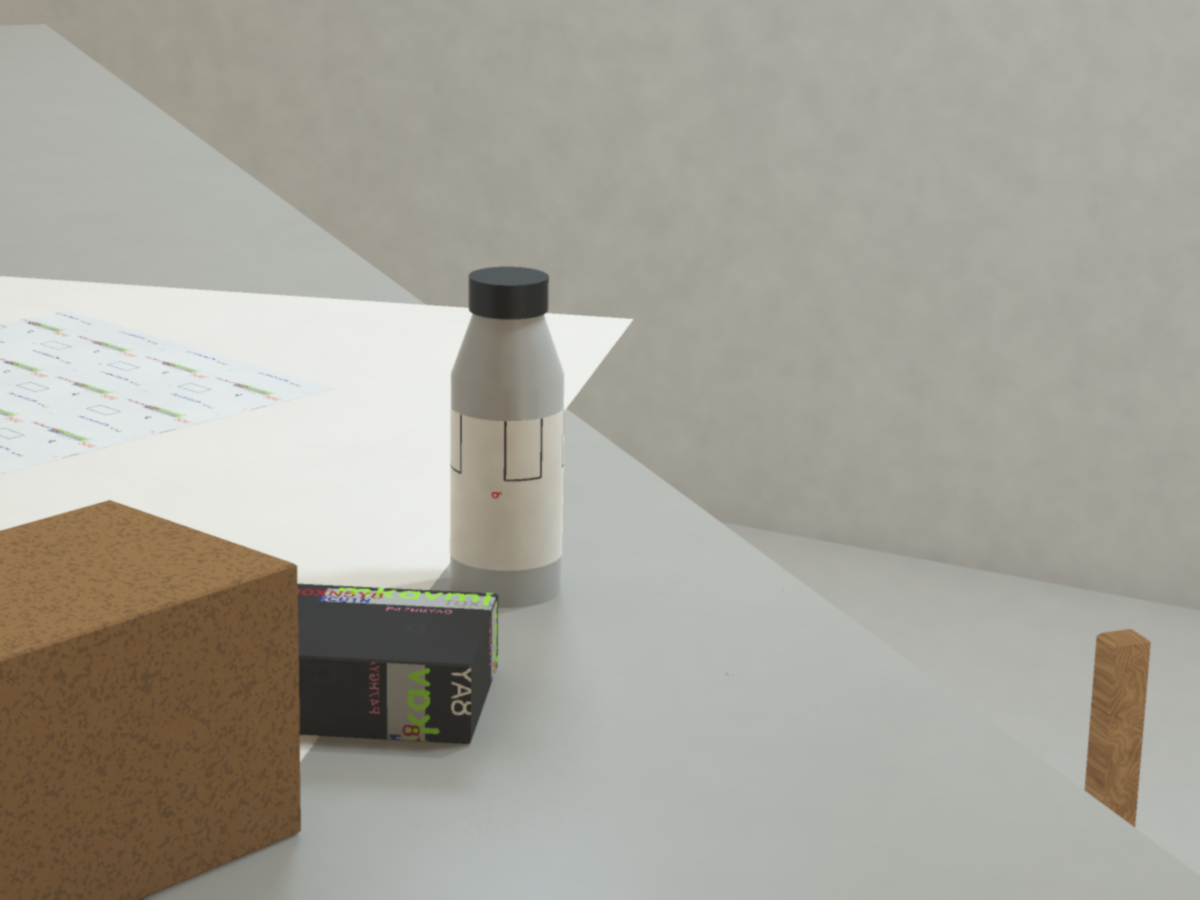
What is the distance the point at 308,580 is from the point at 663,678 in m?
0.165

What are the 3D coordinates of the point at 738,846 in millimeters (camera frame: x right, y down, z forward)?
(43, 122, 845)

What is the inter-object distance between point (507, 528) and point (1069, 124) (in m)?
2.643

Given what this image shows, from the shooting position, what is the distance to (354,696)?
914mm

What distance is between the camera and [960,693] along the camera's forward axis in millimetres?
3345

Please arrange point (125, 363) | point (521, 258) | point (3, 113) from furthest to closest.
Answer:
point (521, 258) > point (3, 113) > point (125, 363)

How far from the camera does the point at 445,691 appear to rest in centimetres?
91.1

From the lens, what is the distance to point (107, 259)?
61.94 inches

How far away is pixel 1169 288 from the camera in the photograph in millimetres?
3548

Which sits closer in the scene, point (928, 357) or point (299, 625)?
point (299, 625)

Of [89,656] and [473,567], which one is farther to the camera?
[473,567]

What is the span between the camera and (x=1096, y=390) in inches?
142.93

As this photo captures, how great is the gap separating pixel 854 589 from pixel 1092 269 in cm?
52.9

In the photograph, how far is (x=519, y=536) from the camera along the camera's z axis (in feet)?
3.392

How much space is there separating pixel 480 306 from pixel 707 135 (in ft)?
9.258

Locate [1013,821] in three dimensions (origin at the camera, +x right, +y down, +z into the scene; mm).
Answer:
(130, 117, 867)

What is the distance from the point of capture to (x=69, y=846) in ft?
2.547

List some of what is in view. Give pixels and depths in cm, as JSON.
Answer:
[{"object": "bottle", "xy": [507, 443], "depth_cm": 102.2}]
